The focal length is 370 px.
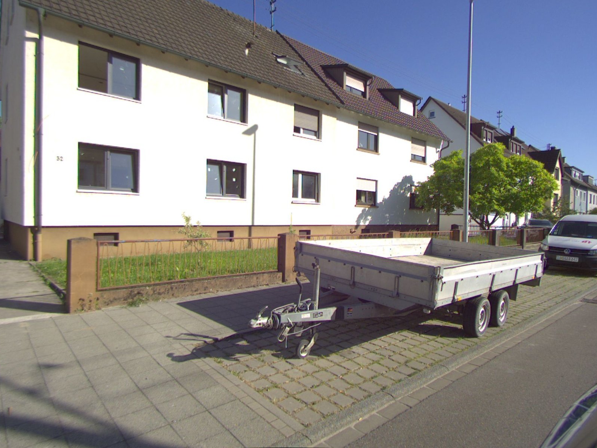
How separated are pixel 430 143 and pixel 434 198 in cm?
458

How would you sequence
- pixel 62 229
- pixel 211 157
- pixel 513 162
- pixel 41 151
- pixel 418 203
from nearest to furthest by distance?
pixel 41 151
pixel 62 229
pixel 211 157
pixel 513 162
pixel 418 203

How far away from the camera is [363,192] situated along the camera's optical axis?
19.6 m

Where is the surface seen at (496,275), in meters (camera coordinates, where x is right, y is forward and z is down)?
(2.52, 4.81, 0.63)

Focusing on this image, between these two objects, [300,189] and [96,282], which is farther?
[300,189]

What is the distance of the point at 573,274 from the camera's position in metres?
10.7

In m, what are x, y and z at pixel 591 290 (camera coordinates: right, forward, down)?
(6.50, 8.42, 1.42)

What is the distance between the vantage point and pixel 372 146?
20010mm

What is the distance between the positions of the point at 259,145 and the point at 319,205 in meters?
3.99

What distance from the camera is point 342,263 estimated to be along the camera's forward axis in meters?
4.66

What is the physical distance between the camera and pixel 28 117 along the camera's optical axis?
926 cm

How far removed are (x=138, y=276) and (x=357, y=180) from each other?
1328 cm

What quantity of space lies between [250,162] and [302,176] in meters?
2.99

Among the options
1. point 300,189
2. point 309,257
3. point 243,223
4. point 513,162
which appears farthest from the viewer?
point 513,162

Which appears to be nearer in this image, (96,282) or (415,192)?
(96,282)

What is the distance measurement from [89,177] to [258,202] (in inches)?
315

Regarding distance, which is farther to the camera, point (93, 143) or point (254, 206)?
point (254, 206)

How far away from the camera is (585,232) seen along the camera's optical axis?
41.4 ft

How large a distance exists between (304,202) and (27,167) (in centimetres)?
981

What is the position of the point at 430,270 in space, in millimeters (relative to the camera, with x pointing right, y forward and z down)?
(2013, 5745, 677)

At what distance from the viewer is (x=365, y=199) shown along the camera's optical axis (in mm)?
19681

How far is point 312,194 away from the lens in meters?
17.0

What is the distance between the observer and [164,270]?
7.48 meters
